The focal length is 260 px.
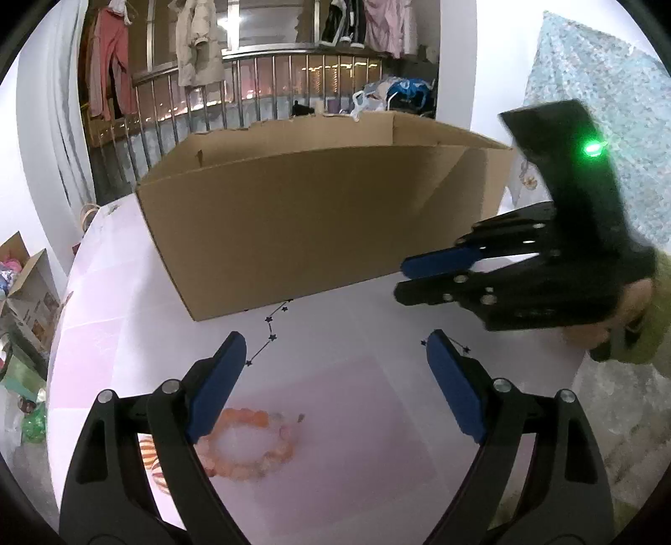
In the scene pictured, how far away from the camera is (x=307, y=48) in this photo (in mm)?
1590

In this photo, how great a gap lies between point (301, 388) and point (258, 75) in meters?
2.329

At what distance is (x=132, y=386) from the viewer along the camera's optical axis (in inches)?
4.96

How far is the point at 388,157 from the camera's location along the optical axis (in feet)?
0.476

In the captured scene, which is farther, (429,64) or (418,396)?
(429,64)

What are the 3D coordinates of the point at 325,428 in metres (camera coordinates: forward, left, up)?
(0.123, 0.006, -0.089)

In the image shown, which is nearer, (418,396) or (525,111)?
(525,111)

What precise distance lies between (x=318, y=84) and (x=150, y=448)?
97.83 inches

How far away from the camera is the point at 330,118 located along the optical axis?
0.310 m

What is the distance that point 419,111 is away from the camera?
1436mm

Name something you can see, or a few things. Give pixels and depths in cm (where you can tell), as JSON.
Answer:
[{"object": "large open cardboard box", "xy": [319, 222], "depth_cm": 16.1}, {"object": "pale pink tabletop", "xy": [344, 453], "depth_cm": 11.1}, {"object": "orange bead bracelet", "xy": [248, 445]}]

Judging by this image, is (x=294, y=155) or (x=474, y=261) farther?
(x=474, y=261)

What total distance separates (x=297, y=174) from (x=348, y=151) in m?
0.032

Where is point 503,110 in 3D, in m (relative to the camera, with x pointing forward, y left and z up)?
(1.044, -0.957, 0.905)

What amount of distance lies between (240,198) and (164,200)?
0.148 ft

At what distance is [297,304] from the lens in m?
0.194

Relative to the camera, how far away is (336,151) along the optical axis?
13.3 cm

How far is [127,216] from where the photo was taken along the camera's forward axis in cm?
33.8
